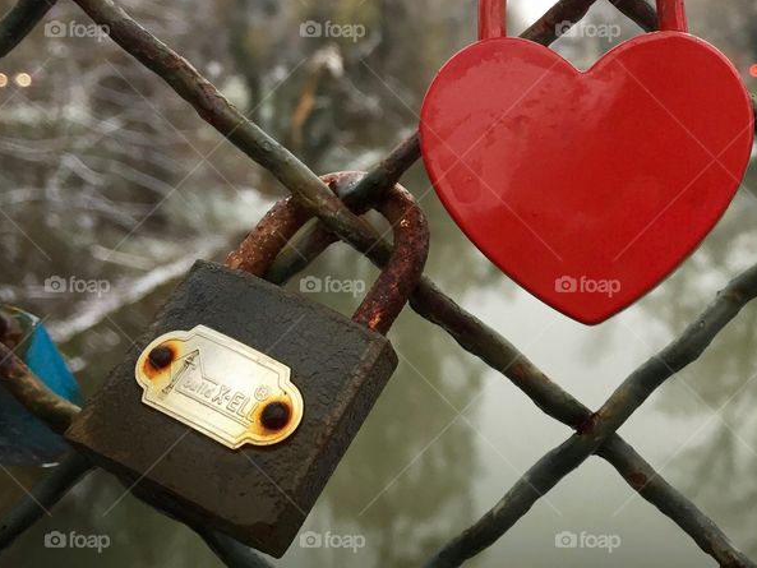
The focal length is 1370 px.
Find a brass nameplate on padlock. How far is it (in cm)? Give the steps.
Pixel: (220, 387)
Endpoints: (138, 355), (300, 419)
Span in pixels = √((300 - 138)² + (419 - 355)²) = 174 px
Real span ≈ 2.5 cm
Depth = focal length · real span / span in pixels = 1370 · 2.5 / 174 = 19.7 cm
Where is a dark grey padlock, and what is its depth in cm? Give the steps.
Pixel: (249, 386)
Endpoints: (139, 495), (423, 217)
Span in pixels = √((423 - 139)² + (495 - 217)²) = 397 px
Real span ≈ 5.7 cm
Depth = focal length · real span / span in pixels = 1370 · 5.7 / 397 = 19.7 cm
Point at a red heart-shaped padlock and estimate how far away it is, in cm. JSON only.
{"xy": [587, 143], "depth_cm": 20.7}
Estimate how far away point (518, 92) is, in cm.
20.7
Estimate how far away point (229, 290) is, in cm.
20.8
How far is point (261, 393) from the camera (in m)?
0.20
